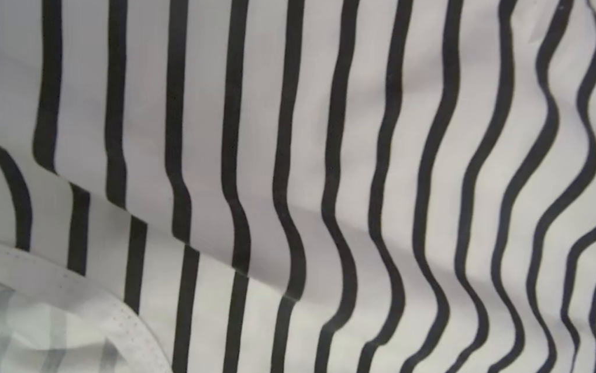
Does the point at (554, 370) appear closer to the camera than the point at (117, 290) in this picture? Yes or no?
Answer:
No.
Does the point at (98, 265) appear closer to the camera than the point at (440, 129) in this picture? Yes or no?
Answer:
Yes.
Does the point at (392, 362) appear closer to the camera than the point at (127, 341) in this picture? Yes or no?
Answer:
No.
Tell me how far into the scene the point at (342, 75) sits, measured from the camera. Report lengths in inches. Leave out the unit.
Answer:
5.1
How far is the point at (440, 129) located from the point at (117, 290)? Report lengths in inches. Leave out the unit.
Answer:
4.7
Give the 3D distance separating the point at (392, 362) and the point at (342, 75). Report lengths in inches. Leave out the unit.
Answer:
4.1
